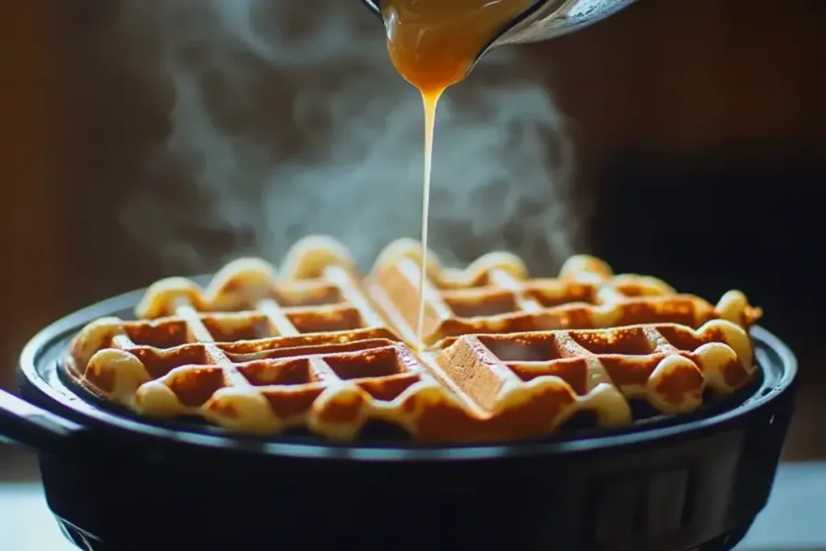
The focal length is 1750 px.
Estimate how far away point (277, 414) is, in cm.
44.9
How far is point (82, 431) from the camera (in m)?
0.436
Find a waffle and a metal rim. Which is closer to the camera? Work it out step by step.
Waffle: pixel (376, 366), depth: about 49.1 cm
Metal rim: pixel (366, 451), depth: about 42.1 cm
Depths: 42.1 < 49.1
Answer: metal rim
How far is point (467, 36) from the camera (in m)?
0.497
